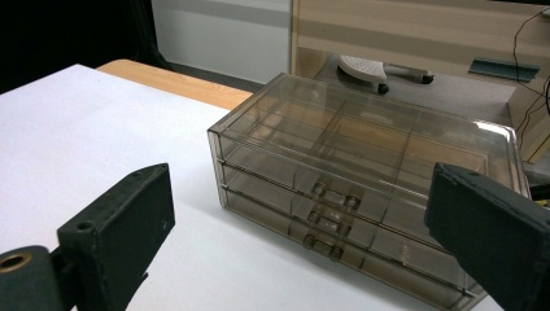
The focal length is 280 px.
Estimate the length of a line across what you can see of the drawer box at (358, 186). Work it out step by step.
Physical size ≈ 16.2 cm
Opposite edges: (327, 255), (397, 101)
Size in the image = √((397 - 327)² + (255 - 101)²) = 169 px
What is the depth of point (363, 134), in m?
0.28
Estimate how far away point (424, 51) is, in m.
1.19
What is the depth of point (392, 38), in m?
1.21
